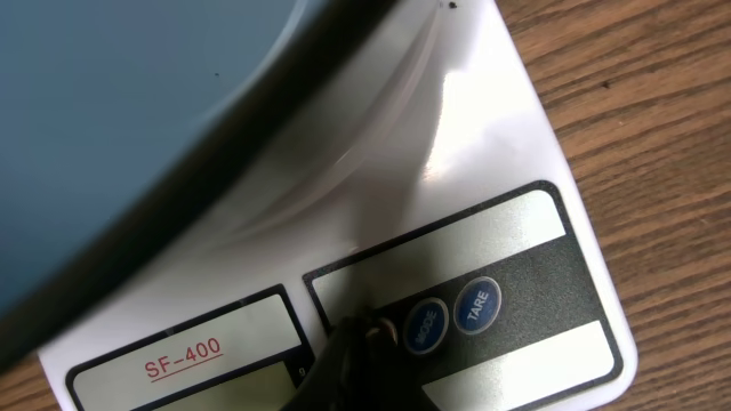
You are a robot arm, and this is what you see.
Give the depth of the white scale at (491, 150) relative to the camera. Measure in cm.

9 cm

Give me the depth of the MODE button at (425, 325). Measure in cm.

10 cm

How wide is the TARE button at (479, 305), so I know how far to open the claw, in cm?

1 cm

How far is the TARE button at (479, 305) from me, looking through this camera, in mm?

95 mm

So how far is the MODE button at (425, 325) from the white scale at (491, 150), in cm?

5 cm

